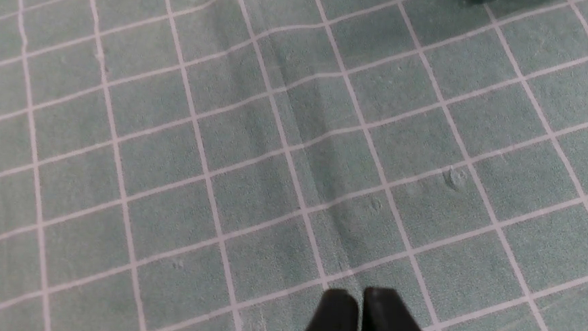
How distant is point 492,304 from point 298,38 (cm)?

19.2

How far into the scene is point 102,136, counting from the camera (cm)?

37.3

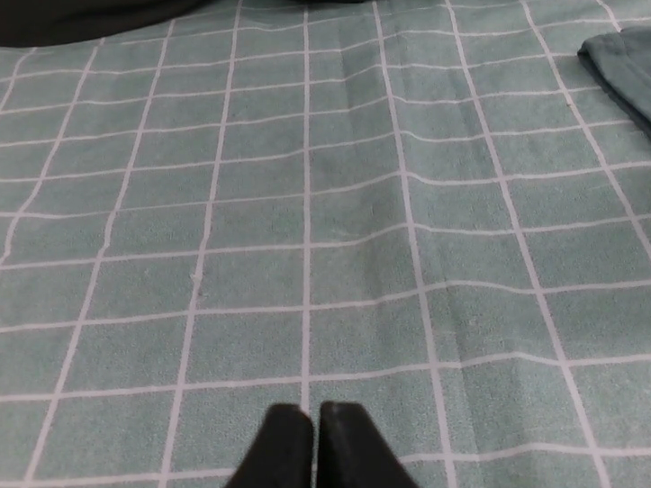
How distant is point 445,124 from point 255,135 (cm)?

10.2

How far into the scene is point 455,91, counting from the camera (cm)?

45.8

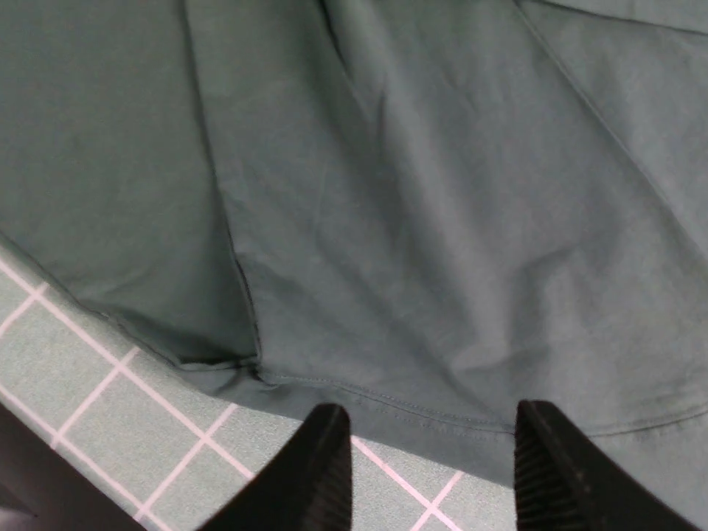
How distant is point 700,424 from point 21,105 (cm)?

34.1

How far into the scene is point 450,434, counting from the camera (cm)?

30.0

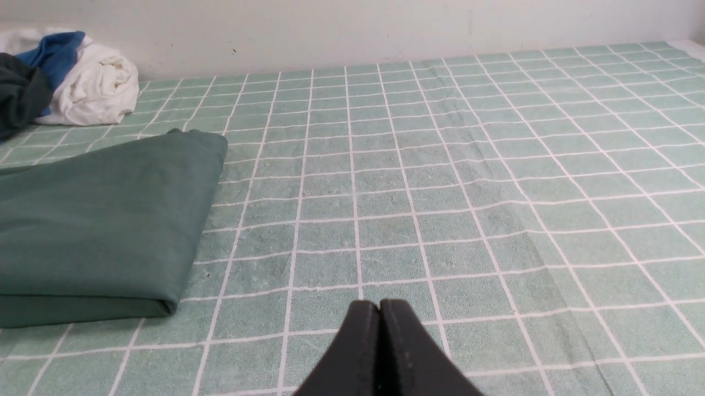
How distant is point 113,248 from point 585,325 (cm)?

30.4

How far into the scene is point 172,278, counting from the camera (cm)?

32.8

